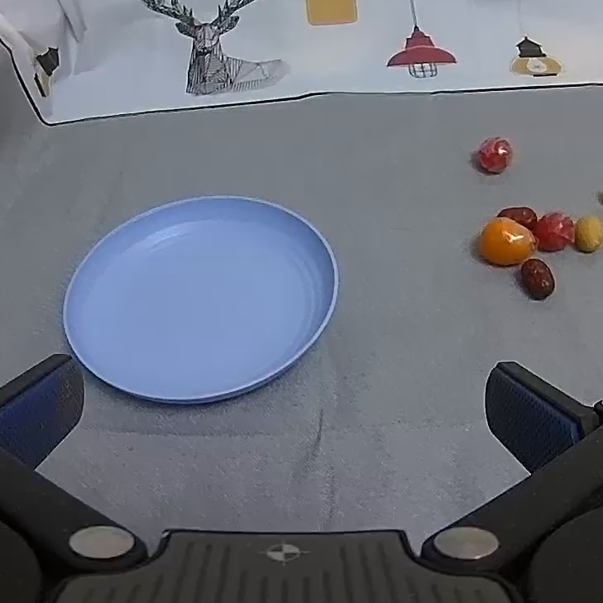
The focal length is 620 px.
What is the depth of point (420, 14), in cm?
71.2
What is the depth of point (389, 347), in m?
0.406
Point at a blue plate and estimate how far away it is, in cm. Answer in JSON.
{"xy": [201, 299], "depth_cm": 45.0}
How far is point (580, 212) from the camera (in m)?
0.485
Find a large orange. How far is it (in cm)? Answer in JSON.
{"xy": [504, 243], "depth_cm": 44.3}
